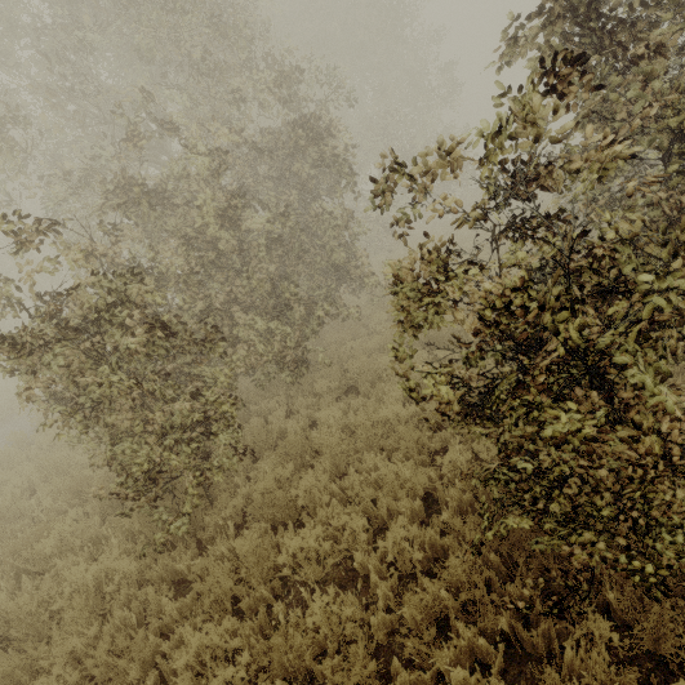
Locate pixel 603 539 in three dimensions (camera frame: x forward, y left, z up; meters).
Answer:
(2.77, -1.74, -1.32)

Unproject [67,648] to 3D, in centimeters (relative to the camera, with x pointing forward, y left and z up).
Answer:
(419, 283, -315)

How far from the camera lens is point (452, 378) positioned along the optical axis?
3.27m

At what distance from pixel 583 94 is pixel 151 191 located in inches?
271

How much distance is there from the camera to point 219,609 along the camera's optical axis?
450 cm

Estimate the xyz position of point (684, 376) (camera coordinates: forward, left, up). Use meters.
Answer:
(5.86, -4.79, -0.47)

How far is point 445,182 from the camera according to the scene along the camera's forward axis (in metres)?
24.7

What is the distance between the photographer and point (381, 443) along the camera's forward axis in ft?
20.4

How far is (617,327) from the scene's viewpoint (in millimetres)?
1974

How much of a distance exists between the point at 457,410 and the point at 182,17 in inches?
381

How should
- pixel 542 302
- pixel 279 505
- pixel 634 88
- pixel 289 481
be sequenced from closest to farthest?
pixel 542 302
pixel 634 88
pixel 279 505
pixel 289 481

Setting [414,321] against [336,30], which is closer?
[414,321]

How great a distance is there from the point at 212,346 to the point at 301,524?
2694 mm

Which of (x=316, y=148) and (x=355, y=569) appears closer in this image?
(x=355, y=569)

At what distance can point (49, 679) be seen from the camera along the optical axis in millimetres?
3846

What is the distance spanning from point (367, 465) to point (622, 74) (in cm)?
513

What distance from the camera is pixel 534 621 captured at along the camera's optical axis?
139 inches

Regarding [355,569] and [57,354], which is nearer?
[57,354]

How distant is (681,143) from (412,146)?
21.2m

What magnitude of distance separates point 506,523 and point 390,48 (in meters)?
27.0

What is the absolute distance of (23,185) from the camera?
29.4ft

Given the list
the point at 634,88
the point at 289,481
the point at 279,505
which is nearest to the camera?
the point at 634,88

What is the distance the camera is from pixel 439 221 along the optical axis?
90.5 ft
